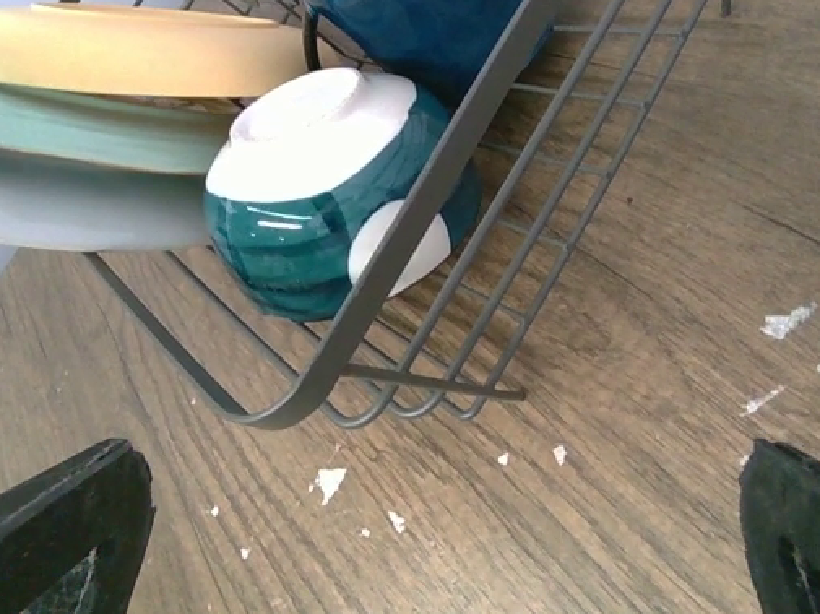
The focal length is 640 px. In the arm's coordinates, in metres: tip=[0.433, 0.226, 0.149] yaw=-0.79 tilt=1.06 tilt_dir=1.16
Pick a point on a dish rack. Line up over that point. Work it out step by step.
Dish rack: pixel (512, 137)
Spot straight below the gripper: (683, 545)
Error right in the picture ≈ -0.047 m
Error up in the picture ≈ 0.176 m
Picture right, in the arm's axes = (cos(yaw), sin(yaw)) = (cos(-0.79), sin(-0.79)) = (0.704, -0.710)
Picture up, in the arm's axes = (-sin(yaw), cos(yaw)) = (0.710, 0.704)
Move = error right * picture right + error up * picture up = -0.047 * (0.704, -0.710) + 0.176 * (0.710, 0.704) = (0.092, 0.157) m
New position = tip + move = (0.433, 0.226) + (0.092, 0.157) = (0.525, 0.383) m
Distance to move = sqrt(0.092^2 + 0.157^2) = 0.182 m
Lined up before moving (within 0.02 m)? 0.182 >= 0.02, so no
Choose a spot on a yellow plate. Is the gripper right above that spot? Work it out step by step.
Yellow plate: pixel (69, 47)
Spot straight below the gripper: (683, 545)
Error right in the picture ≈ -0.177 m
Error up in the picture ≈ 0.182 m
Picture right, in the arm's axes = (cos(yaw), sin(yaw)) = (cos(-0.79), sin(-0.79)) = (0.704, -0.710)
Picture up, in the arm's axes = (-sin(yaw), cos(yaw)) = (0.710, 0.704)
Move = error right * picture right + error up * picture up = -0.177 * (0.704, -0.710) + 0.182 * (0.710, 0.704) = (0.005, 0.254) m
New position = tip + move = (0.433, 0.226) + (0.005, 0.254) = (0.438, 0.480) m
Distance to move = sqrt(0.005^2 + 0.254^2) = 0.254 m
Lined up (within 0.02 m)? 0.254 >= 0.02, so no
